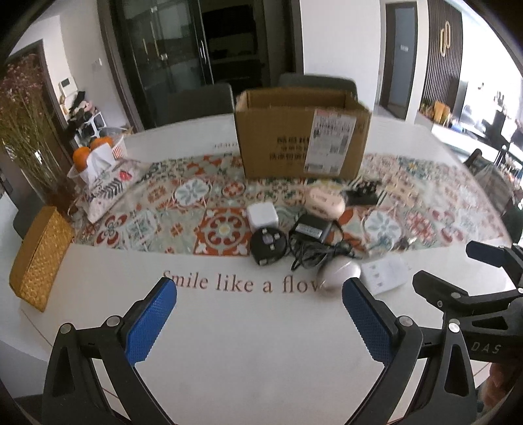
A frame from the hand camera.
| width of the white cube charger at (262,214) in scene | 4.5 cm |
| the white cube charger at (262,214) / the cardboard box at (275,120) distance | 15.6 cm |
